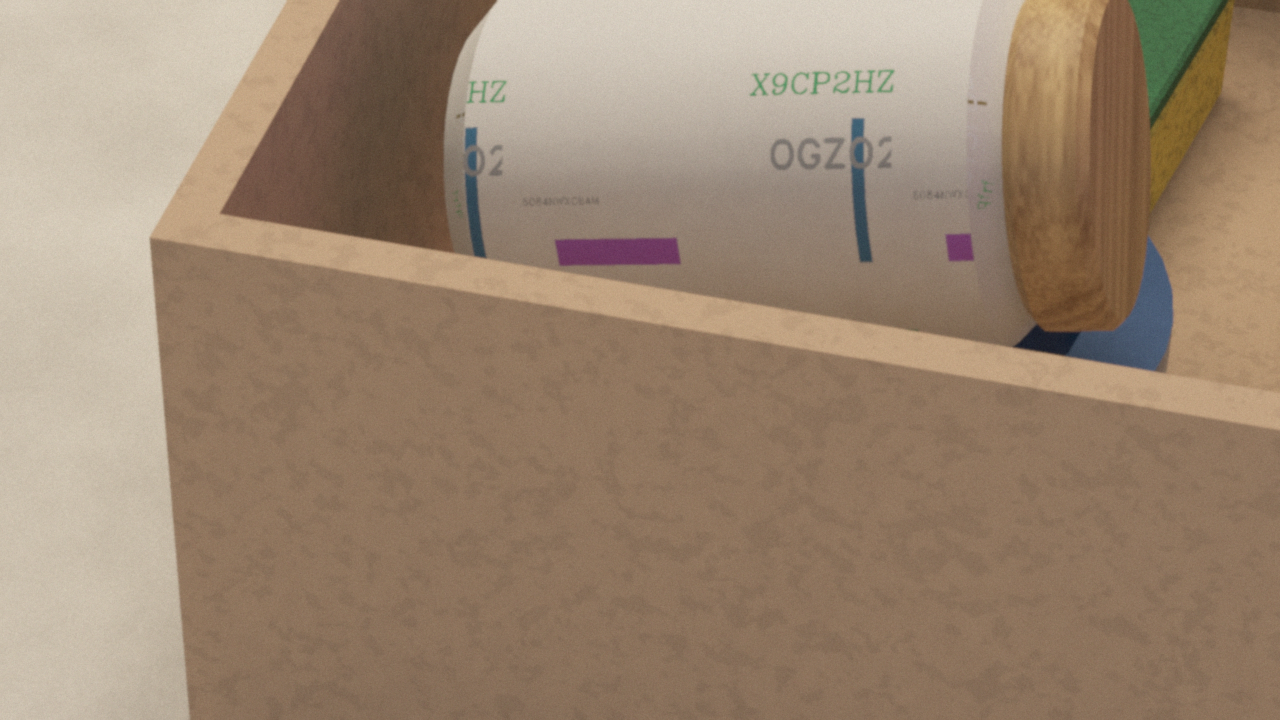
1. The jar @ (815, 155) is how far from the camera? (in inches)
Around 25.2 inches.
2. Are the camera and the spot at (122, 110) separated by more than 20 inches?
Yes.
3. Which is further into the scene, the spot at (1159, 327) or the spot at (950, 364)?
The spot at (1159, 327).
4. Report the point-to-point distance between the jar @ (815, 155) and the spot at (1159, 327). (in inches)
Around 3.9 inches.
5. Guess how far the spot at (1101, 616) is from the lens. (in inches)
Around 24.0 inches.
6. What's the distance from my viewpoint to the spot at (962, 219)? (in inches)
Around 24.9 inches.
